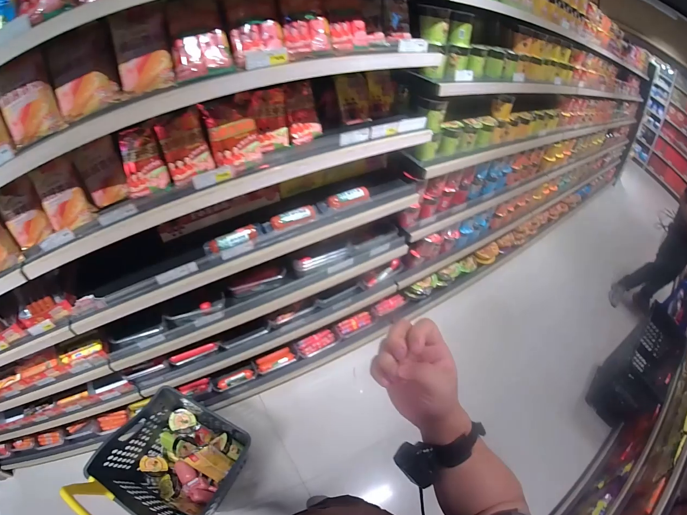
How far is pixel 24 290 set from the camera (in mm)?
569

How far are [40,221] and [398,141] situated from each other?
0.945 meters

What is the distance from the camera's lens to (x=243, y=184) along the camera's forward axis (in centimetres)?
70.9

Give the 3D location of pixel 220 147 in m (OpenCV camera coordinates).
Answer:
(-0.269, -0.248, 0.678)

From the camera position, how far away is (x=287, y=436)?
1.303 meters

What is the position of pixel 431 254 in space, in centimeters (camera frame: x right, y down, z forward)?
(40.5, -1.4, 150.7)

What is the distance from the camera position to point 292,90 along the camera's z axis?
76.2 centimetres

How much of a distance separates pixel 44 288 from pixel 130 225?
36.1 centimetres

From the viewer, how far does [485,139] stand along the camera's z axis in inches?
46.57

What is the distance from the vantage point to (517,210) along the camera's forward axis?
1813mm

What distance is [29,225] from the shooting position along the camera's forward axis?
0.499m

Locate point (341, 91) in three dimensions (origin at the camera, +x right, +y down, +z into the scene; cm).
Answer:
(0.7, -47.2, 87.2)

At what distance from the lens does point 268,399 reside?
1385 mm

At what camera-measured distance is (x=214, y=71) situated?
53.9 centimetres

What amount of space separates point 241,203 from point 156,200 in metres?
0.304

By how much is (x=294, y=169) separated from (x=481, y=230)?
4.165 feet
